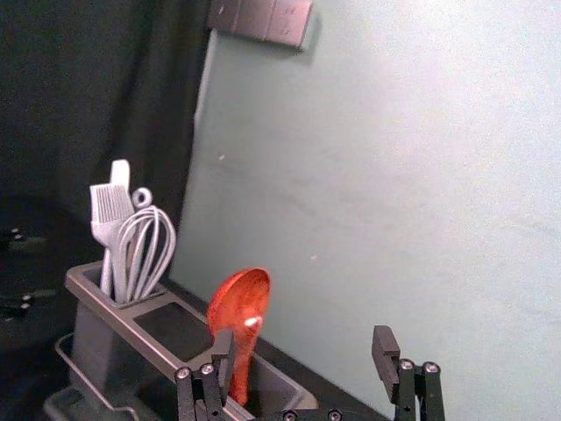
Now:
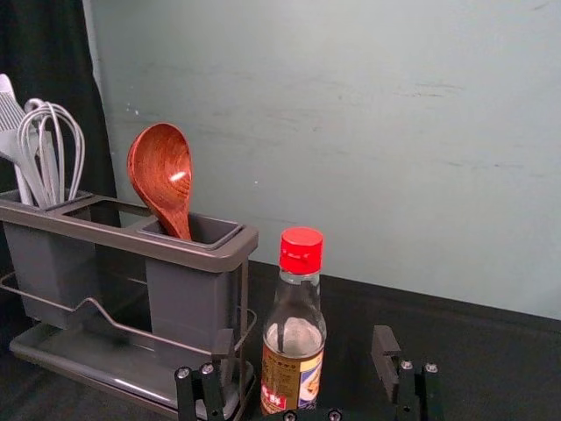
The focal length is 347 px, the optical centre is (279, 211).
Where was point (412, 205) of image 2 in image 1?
[471, 337]
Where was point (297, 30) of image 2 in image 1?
[398, 129]
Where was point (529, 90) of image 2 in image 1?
out of view
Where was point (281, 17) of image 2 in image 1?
[385, 113]
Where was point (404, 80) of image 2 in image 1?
[497, 209]
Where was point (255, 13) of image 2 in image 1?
[360, 103]
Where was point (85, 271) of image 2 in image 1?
[134, 358]
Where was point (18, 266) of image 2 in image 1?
[79, 336]
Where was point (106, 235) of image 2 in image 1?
[167, 365]
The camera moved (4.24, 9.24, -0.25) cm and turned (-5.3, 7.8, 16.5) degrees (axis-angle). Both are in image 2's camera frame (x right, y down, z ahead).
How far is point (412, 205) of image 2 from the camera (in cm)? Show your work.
Match in image 1: (471, 337)
Lens distortion: small
Without the rotation = (471, 337) rotated by (5.3, -7.8, -16.5) degrees = (431, 248)
Disparity in y = 248 - 205 = 43 px
Pixels from centre = 248 - 211 = 37 px
Depth = (focal length * move down - pixels from centre * move ahead) / disparity = (347 * 9.24 - 37 * (-0.25)) / 43 = (3206.28 - (-9.25)) / 43 = 3215.53 / 43 = 74.8 cm
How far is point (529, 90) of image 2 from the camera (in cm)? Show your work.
Match in image 1: out of view, so can't triangulate
Estimated depth: about 62.5 cm
